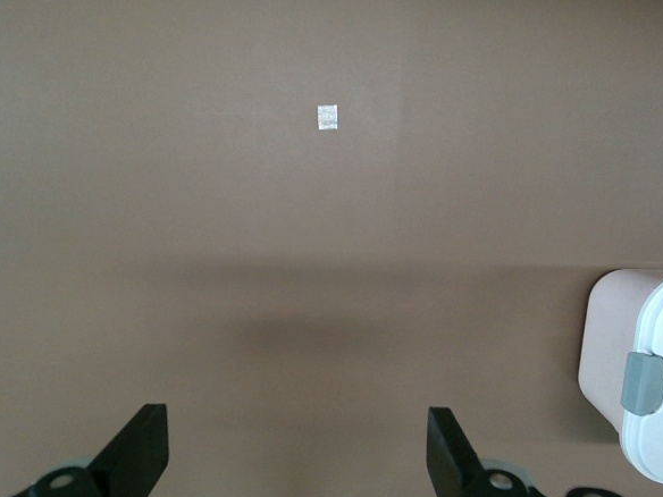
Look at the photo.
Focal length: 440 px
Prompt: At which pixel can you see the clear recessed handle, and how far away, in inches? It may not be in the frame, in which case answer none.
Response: none

Prompt: Do you have the box in sight? Yes or no?
Response: yes

